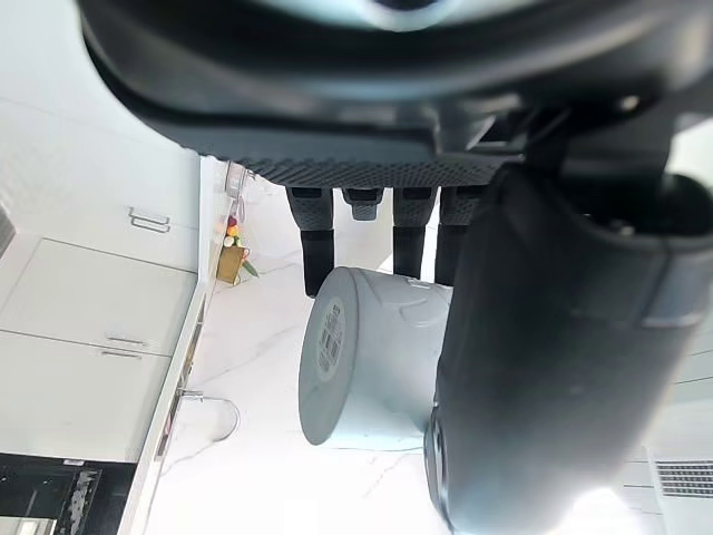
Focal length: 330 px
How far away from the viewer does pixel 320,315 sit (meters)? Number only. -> 0.119
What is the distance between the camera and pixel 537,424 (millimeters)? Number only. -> 53
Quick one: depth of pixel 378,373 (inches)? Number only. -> 3.5
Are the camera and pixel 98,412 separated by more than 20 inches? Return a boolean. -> True
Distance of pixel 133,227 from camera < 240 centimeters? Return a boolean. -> True
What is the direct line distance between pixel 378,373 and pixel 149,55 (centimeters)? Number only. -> 7.7
